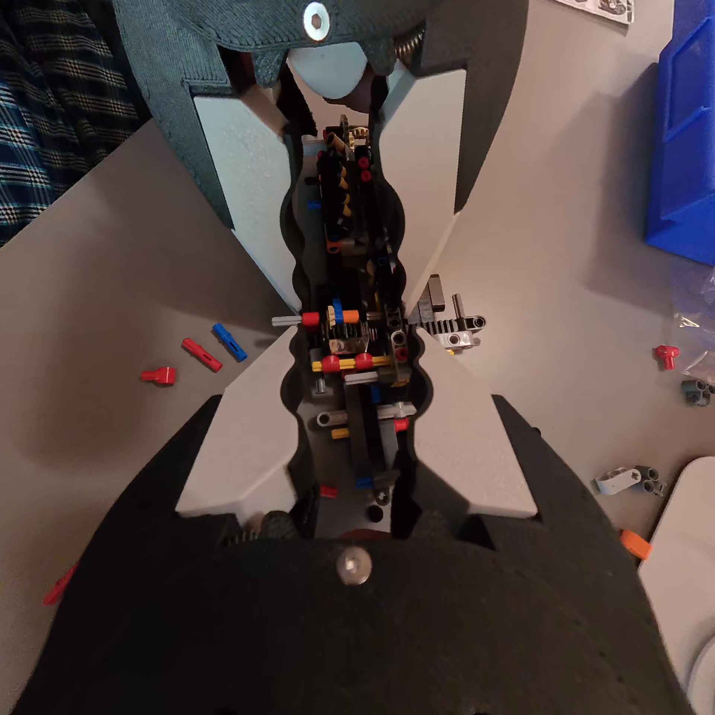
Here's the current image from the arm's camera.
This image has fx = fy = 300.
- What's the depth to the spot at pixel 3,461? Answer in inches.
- Approximately 6 inches.
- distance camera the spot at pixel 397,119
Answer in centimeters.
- The spot at pixel 397,119 sits about 9 centimeters away.
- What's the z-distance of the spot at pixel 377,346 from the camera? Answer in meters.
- Maybe 0.16 meters.
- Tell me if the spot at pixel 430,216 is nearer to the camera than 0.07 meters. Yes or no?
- no
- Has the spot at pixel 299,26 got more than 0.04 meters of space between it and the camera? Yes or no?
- yes
